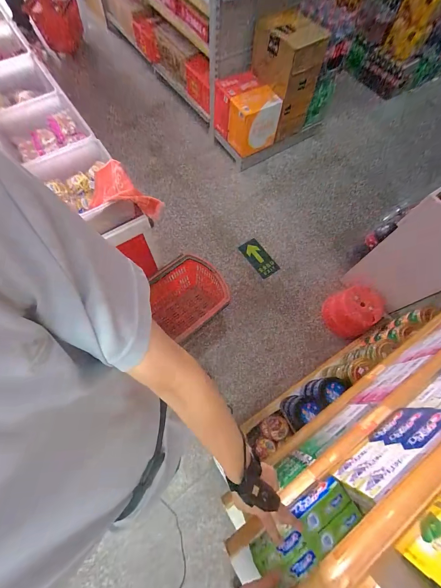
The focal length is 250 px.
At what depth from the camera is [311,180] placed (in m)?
1.820

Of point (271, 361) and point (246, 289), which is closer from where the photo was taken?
point (271, 361)

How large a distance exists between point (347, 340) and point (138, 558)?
145.2cm

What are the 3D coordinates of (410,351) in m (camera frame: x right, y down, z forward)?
(0.661, 0.199, 0.884)

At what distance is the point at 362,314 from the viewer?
55.71 inches

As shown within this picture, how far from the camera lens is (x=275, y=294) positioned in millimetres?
1639

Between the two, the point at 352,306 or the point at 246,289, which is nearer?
the point at 352,306

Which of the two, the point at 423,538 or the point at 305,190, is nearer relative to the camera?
the point at 423,538

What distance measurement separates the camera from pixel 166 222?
1731 mm

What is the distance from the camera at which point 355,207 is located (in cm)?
176.9

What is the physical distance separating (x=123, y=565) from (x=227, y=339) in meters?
1.112

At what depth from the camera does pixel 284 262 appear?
171.8 centimetres

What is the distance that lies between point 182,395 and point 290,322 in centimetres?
131.8

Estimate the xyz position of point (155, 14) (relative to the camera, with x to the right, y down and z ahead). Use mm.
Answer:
(-482, -2088, 1901)

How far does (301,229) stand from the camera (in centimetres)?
177.7

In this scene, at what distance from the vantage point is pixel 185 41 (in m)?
1.889

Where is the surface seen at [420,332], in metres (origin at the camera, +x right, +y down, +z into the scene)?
(0.783, 0.152, 0.996)

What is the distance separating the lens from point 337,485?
50.7cm

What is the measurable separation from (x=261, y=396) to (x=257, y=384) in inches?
2.39

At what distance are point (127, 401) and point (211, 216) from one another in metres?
1.613

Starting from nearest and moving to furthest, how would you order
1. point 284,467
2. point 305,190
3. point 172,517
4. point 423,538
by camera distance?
point 423,538 < point 284,467 < point 172,517 < point 305,190

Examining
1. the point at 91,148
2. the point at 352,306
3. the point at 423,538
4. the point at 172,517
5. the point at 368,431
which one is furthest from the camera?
the point at 352,306

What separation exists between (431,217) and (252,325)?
1.020 m
